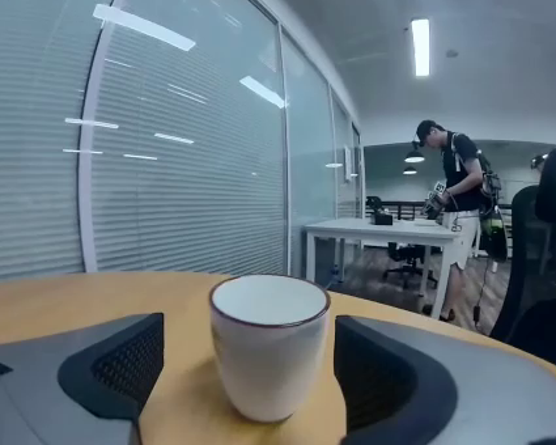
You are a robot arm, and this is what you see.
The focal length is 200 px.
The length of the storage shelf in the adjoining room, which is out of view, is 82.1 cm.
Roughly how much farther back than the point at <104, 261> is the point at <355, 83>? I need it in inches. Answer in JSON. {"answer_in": 104.1}
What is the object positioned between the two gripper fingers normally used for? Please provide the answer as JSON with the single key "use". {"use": "holding beverages for drinking"}
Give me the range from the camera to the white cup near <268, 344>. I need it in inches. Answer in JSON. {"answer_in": 3.7}
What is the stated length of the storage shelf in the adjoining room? The stated length of the storage shelf is 82.1 cm.
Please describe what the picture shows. The picture shows a white cup with a dark rim on a wooden-coloured table between two gripper fingers, with glass partitions to the left and a person standing at a white table in the background of an office.
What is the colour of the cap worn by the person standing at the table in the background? The cap is black.
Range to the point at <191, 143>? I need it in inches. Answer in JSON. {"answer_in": 26.4}
